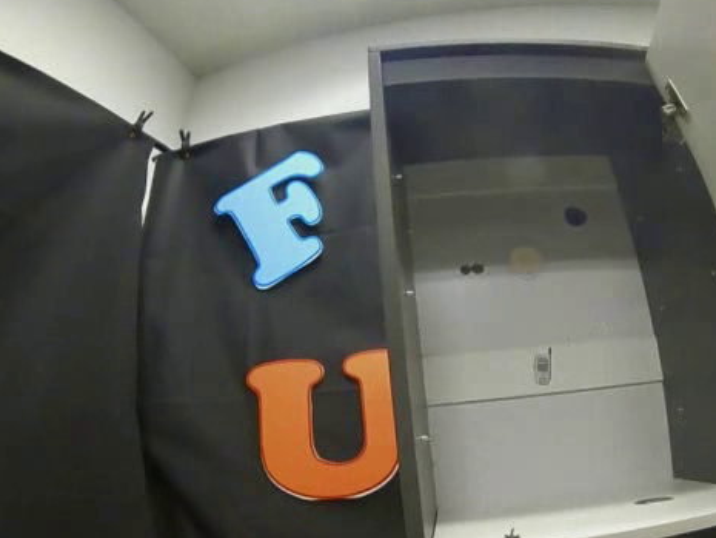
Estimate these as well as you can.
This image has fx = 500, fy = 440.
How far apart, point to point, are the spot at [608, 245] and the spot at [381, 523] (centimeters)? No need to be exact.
Approximately 61 centimeters.
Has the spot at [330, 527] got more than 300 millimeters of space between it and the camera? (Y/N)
Y.
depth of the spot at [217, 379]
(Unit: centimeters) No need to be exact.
Approximately 87 centimeters.
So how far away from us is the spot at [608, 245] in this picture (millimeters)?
Approximately 661 millimeters.
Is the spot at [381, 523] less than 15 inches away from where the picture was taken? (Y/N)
N.
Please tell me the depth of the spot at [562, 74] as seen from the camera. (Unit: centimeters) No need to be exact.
Approximately 52 centimeters.
